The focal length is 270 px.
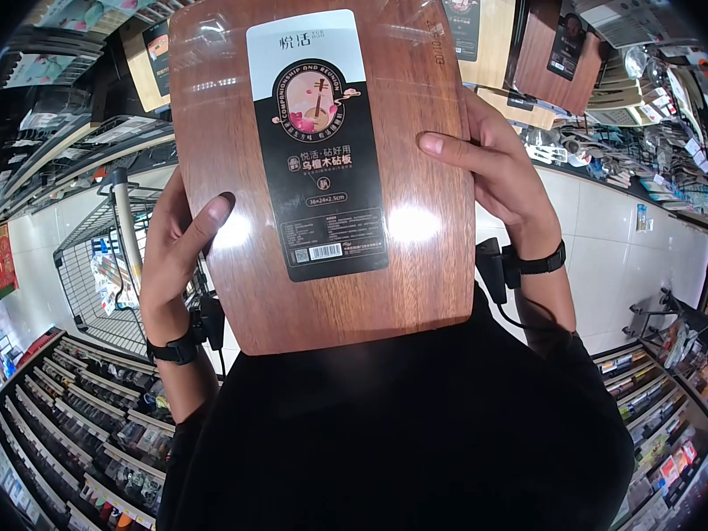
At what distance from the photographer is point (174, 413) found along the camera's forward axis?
26.9 centimetres

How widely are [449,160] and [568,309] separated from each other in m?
0.254

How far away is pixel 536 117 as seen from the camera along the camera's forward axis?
617mm

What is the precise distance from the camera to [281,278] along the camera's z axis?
0.742 feet

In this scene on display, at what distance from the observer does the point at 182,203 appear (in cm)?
19.2

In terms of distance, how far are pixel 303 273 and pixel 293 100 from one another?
0.461ft

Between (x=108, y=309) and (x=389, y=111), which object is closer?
(x=389, y=111)

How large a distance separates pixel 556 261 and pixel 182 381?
44.0 cm

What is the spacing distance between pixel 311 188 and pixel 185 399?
0.296 metres

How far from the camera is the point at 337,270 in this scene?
227 mm

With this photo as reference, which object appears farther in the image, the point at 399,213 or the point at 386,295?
the point at 386,295

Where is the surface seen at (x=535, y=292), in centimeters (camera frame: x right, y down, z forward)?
(20.8, 3.0, 25.9)

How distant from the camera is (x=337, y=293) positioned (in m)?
0.236

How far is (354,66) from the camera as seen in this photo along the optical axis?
0.540ft

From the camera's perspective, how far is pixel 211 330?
0.961 ft

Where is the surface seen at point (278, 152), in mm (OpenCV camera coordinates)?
(-57, -86, 187)

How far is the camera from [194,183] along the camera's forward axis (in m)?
0.188

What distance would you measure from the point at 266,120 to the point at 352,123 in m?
0.065

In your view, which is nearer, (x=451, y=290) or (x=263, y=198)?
(x=263, y=198)

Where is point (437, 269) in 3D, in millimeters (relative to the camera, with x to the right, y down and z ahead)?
(73, 3, 233)

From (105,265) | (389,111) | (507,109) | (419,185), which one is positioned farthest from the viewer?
(105,265)

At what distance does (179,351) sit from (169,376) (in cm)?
4.9

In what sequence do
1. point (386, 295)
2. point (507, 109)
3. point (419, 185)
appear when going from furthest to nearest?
point (507, 109), point (386, 295), point (419, 185)
